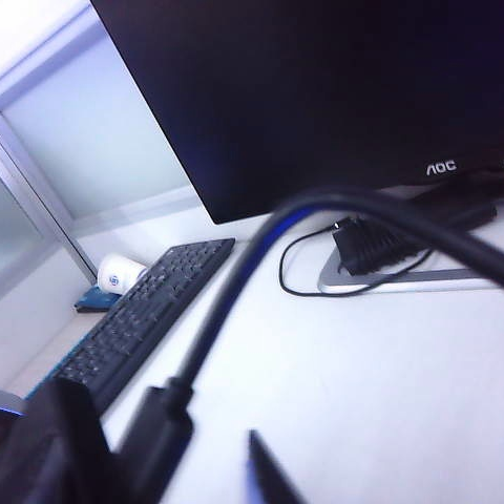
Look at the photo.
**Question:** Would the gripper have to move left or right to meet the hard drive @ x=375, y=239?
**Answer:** right

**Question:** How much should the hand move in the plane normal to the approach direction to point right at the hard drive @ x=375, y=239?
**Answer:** 17.8 cm right, then 16.5 cm down

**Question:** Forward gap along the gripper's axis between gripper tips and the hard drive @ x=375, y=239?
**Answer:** 36.5 cm

